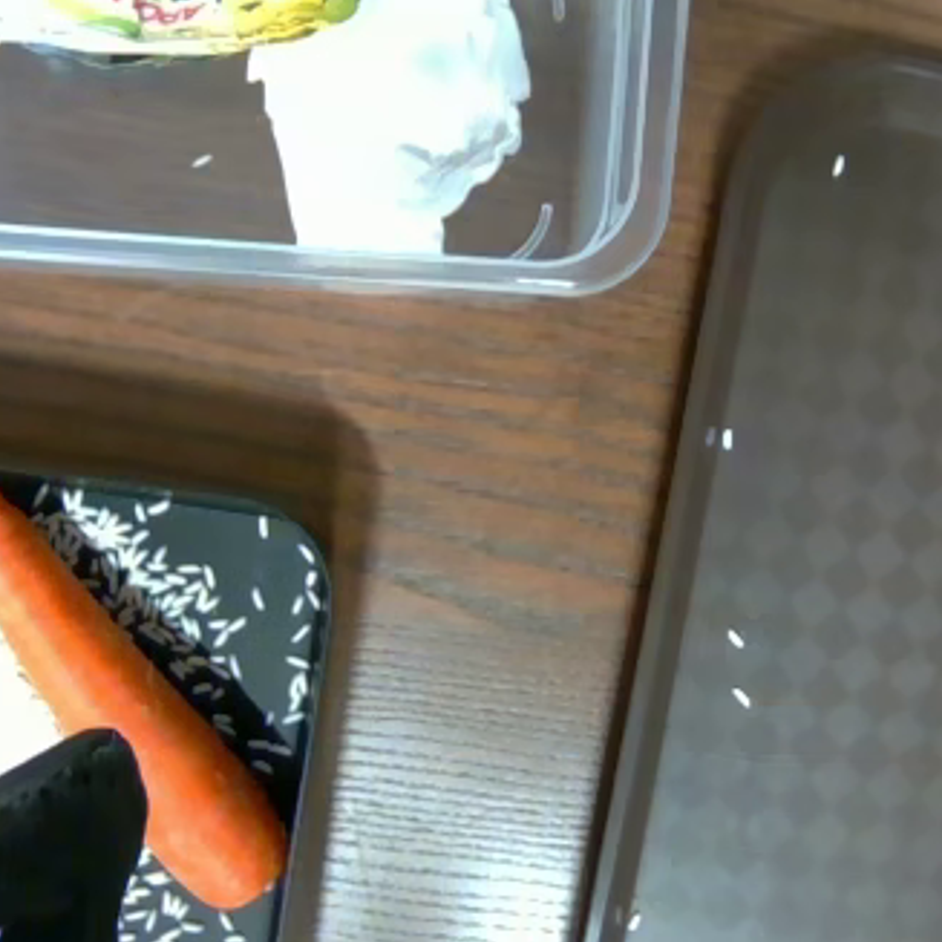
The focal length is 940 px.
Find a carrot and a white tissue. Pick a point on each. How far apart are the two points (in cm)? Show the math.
Carrot: pixel (211, 833), depth: about 24.6 cm
White tissue: pixel (396, 90), depth: about 24.7 cm
Offset across the image: about 20.2 cm
Depth offset = 24.7 - 24.6 = 0.1 cm
Straight-line distance = sqrt(offset across the image^2 + depth offset^2) = sqrt(20.2^2 + 0.1^2) = 20.2 cm
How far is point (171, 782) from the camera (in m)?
0.24
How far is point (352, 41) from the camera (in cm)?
24.1
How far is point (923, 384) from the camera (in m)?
0.28
